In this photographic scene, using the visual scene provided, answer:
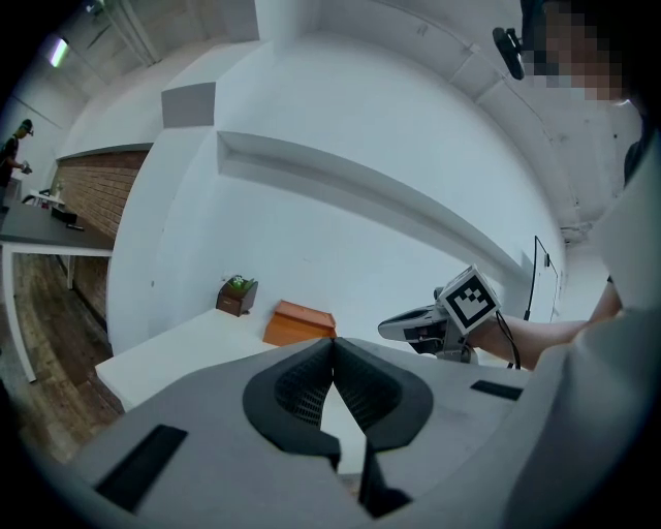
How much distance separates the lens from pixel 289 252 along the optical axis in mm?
759

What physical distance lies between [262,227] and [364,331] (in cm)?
76.7

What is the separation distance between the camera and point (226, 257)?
715mm

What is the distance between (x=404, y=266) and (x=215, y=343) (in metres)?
0.923

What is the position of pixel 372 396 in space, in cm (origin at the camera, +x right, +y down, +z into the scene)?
(2.2, 6.9, 6.6)

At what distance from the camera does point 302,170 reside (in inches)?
30.19

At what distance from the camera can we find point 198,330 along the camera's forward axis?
1.258 feet

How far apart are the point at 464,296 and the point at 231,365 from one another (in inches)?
9.40

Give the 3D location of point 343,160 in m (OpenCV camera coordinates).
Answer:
(0.060, -0.475, 0.640)

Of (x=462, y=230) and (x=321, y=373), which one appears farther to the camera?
(x=462, y=230)

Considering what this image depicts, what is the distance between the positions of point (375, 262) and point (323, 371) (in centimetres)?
77.3

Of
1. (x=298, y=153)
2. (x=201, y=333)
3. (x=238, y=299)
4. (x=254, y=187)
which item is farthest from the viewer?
(x=254, y=187)

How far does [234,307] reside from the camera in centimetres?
57.6

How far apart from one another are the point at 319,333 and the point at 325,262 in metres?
0.338

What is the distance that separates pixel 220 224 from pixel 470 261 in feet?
5.384

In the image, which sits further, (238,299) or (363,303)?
(363,303)

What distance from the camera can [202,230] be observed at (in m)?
0.696

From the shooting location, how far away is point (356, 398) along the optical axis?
7.7cm

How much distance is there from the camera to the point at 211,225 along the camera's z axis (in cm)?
70.3

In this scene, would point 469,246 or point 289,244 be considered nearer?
point 289,244

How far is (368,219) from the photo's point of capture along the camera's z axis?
0.814m

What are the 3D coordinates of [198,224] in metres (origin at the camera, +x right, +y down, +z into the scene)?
(-0.713, -0.213, 0.687)

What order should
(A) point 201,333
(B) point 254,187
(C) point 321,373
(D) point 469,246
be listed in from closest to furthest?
(C) point 321,373
(A) point 201,333
(B) point 254,187
(D) point 469,246
